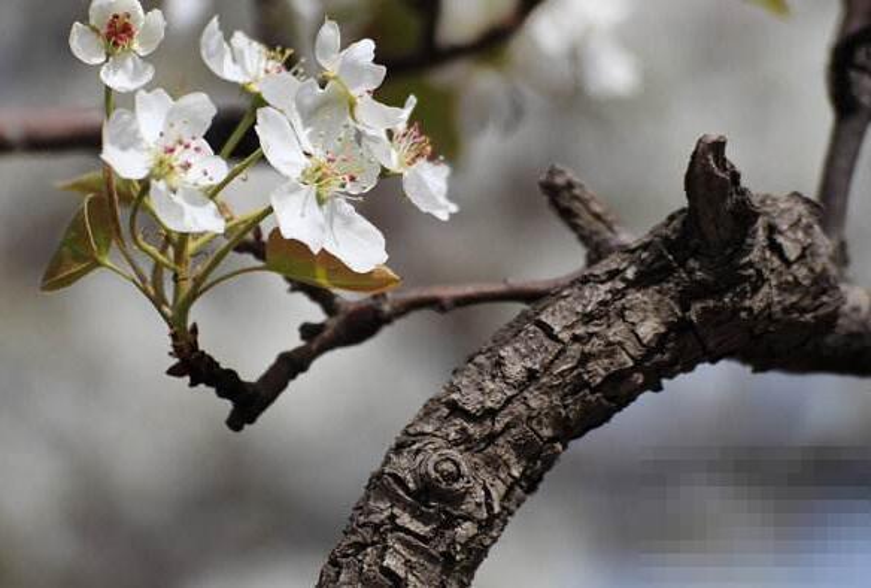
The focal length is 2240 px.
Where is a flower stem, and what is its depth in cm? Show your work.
Pixel: (218, 260)
Opposite edges: (176, 312), (267, 206)
Span in pixels = √((267 - 176)² + (312 - 206)²) = 140 px
True span ≈ 2.4 cm
Distance from the camera = focal length × true span / span in pixels = 2240 × 2.4 / 140 = 38.4 cm
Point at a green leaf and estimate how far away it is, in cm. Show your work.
Pixel: (322, 267)
Opposite edges: (266, 251), (394, 287)
Span in pixels = √((394 - 266)² + (287 - 251)²) = 133 px
True span ≈ 2.3 cm
Distance from the camera = focal length × true span / span in pixels = 2240 × 2.3 / 133 = 38.7 cm
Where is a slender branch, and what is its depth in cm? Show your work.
Pixel: (583, 214)
Opposite edges: (548, 170), (613, 251)
Span in pixels = √((613 - 548)² + (251 - 170)²) = 104 px
True span ≈ 2.1 cm
Distance from the camera = focal length × true span / span in pixels = 2240 × 2.1 / 104 = 45.2 cm
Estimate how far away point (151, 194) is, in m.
0.37
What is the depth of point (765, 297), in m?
0.41
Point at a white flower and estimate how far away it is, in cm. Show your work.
Pixel: (322, 188)
Opposite edges: (269, 106), (367, 270)
Span in pixels = √((367 - 269)² + (270 - 106)²) = 191 px
True span ≈ 3.2 cm
Distance from the camera = focal length × true span / span in pixels = 2240 × 3.2 / 191 = 37.5 cm
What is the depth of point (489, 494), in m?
0.39
